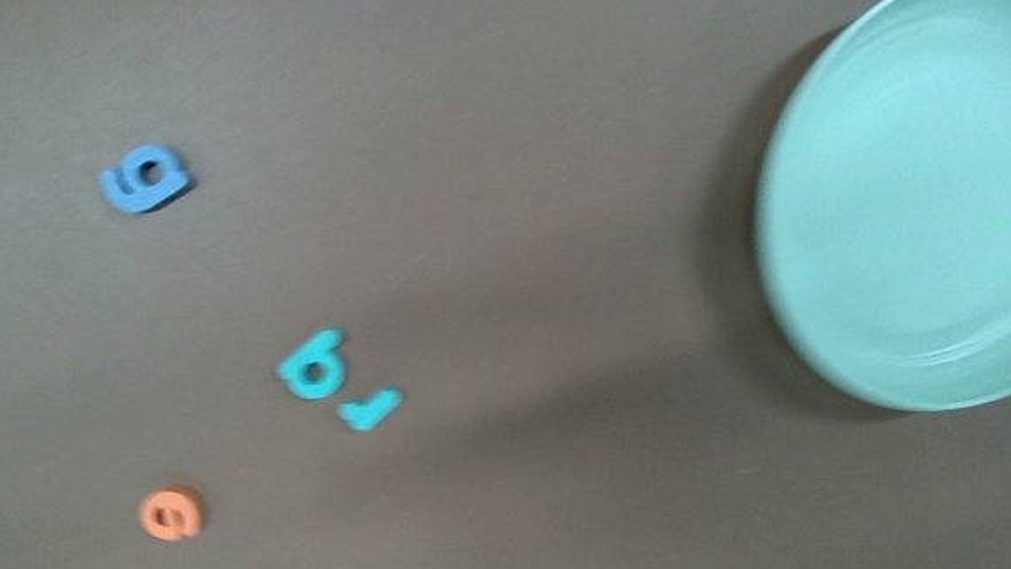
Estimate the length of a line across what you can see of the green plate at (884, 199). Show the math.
Actual span ≈ 18.0 cm
Edge pixels: (885, 0), (885, 405)
Apparent span = 405 - 0 = 405 px
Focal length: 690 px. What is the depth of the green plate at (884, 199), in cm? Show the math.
Depth = focal length × actual span / apparent span = 690 × 18.0 / 405 = 30.7 cm
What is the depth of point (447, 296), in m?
0.325
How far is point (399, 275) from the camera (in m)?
0.321
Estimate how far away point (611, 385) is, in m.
0.340
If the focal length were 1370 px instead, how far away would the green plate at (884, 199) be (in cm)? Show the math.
Depth = focal length × actual span / apparent span = 1370 × 18.0 / 405 = 60.9 cm
